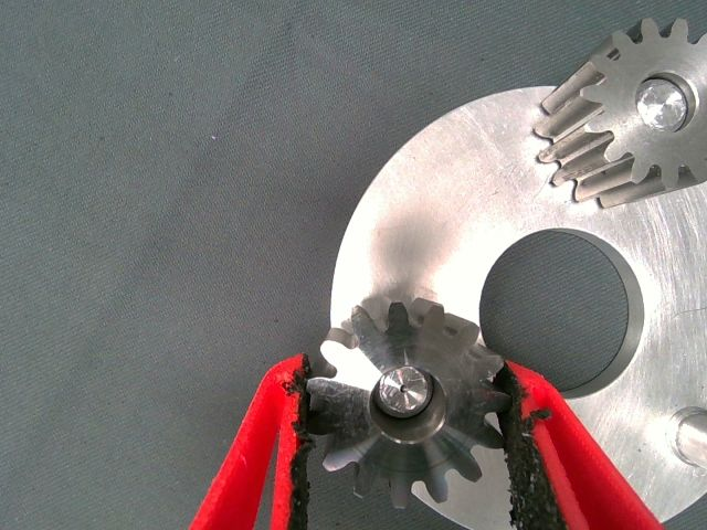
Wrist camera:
Edge to edge, how wide is the carrier pin? (Unit: cm) 1.1 centimeters.
What's the camera's distance to the carrier pin? (Unit: cm) 8.5 centimeters.
